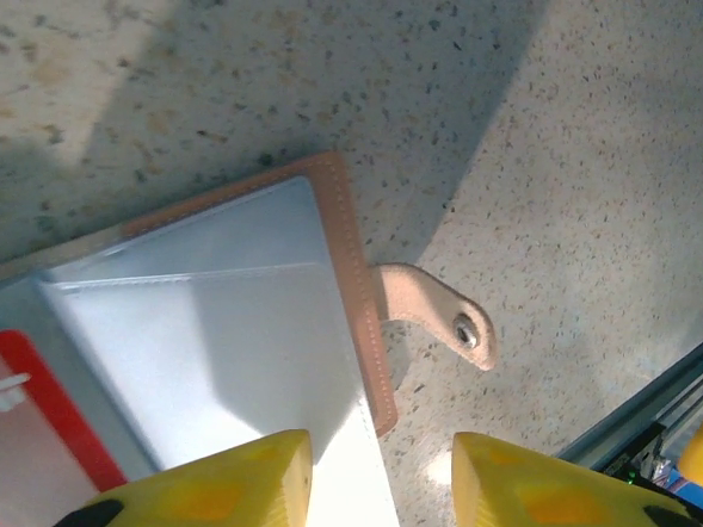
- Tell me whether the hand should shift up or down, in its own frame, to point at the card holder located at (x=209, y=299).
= up
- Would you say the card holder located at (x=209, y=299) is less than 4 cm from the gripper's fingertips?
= Nope
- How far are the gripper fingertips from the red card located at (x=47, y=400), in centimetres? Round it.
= 7
